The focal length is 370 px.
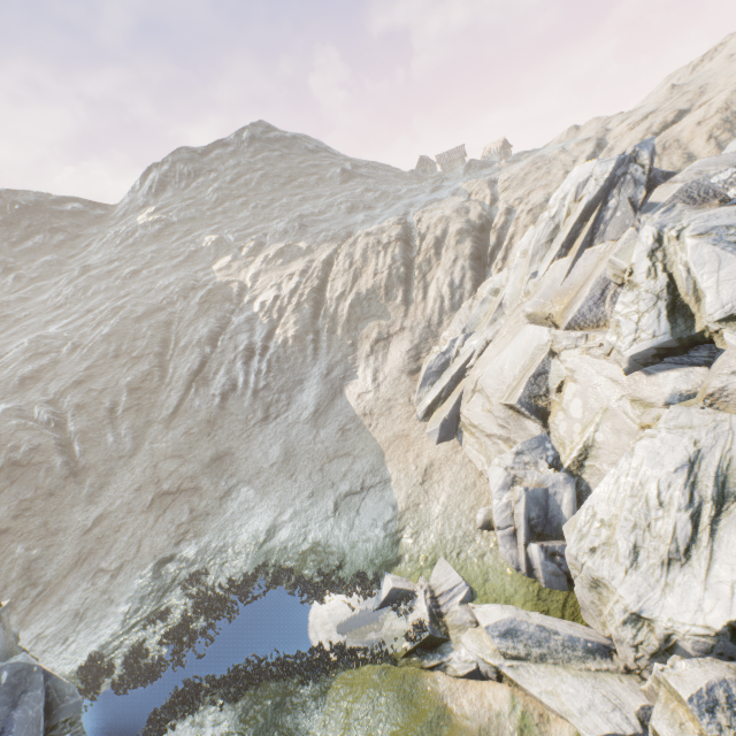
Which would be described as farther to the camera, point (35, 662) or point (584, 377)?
point (584, 377)

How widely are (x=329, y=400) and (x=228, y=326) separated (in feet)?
61.3

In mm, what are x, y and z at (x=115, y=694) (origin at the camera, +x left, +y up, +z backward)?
(9796, -12652, -14281)

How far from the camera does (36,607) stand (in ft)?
64.5

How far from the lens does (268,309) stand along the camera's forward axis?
38.2m

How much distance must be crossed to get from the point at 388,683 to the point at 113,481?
24.3m

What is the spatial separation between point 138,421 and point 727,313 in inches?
1410

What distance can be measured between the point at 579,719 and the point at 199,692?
40.5 ft

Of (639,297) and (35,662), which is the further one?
(639,297)

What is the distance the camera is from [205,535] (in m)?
20.5

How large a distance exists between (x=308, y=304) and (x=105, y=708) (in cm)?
2982

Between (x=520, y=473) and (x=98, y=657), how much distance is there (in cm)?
1984

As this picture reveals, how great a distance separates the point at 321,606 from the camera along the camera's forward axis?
1480 cm

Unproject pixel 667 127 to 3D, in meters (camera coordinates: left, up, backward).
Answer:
(-24.27, 19.52, -29.81)

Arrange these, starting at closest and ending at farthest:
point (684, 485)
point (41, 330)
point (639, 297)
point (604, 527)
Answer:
point (684, 485)
point (604, 527)
point (639, 297)
point (41, 330)

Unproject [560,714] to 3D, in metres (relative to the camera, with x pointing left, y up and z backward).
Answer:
(-4.62, -8.32, -8.83)

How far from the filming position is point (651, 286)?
41.1 ft

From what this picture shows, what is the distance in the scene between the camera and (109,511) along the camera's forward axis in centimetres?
2398

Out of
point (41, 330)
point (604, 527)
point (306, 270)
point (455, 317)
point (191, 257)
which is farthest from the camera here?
point (191, 257)

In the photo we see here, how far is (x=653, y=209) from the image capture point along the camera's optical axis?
15078 millimetres

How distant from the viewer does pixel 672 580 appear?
28.4 ft

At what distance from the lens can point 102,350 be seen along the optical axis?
1534 inches
